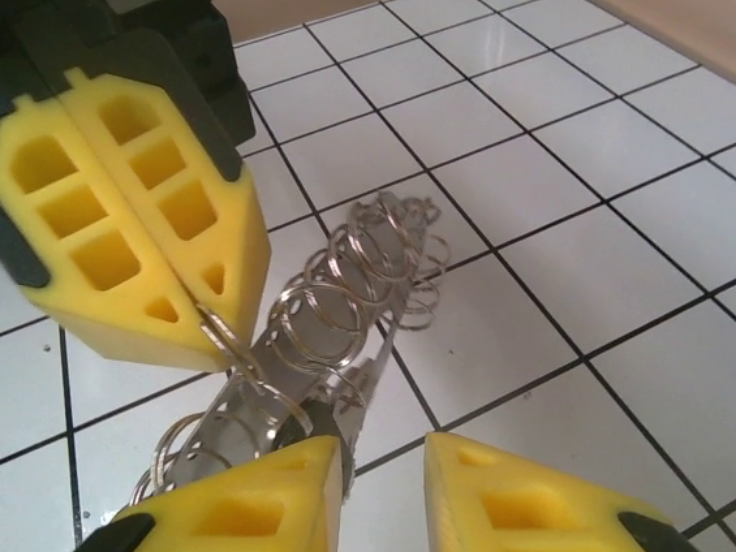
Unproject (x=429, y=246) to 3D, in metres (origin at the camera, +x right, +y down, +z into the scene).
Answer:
(0.045, -0.022, 0.379)

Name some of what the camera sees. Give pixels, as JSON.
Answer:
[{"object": "keyring", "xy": [348, 287]}]

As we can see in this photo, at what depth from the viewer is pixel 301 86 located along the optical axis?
525 mm

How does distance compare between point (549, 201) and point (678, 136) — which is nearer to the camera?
point (549, 201)

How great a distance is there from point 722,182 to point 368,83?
0.325m

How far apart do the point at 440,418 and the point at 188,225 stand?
0.223 metres

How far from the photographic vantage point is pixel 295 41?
1.920 ft

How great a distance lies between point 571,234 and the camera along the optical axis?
14.66 inches

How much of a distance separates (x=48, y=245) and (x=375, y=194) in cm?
33.0

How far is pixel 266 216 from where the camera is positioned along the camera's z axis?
1.354 ft

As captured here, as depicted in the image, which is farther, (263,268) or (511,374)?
(511,374)

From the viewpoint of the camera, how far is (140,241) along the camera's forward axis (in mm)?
103

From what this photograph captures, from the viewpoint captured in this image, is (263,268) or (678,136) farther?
(678,136)

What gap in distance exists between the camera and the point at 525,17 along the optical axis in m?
0.572

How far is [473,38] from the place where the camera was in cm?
55.4

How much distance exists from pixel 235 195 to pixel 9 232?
0.140ft

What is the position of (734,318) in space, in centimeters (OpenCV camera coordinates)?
(23.1, 2.7, 32.0)

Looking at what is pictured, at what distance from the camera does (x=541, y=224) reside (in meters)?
0.381
